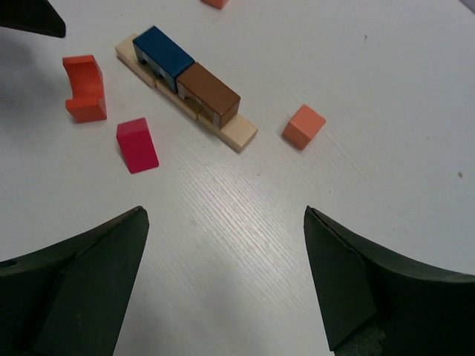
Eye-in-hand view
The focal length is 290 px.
Suppose something hits the red block near (134, 139) on the side next to the red-orange block near (306, 124). Does the red block near (134, 139) move right or left in the image?
left
Which side of the red block near (134, 139), left or right in the camera view, faces away from the red-orange block near (306, 124)?
left
Of two statements, 'the blue block near (156, 50) is left of the centre' and 'the blue block near (156, 50) is right of the centre', which is false, the first or the second?
the second
Would shoving the blue block near (156, 50) leftward bring it closer to the middle of the picture?
no
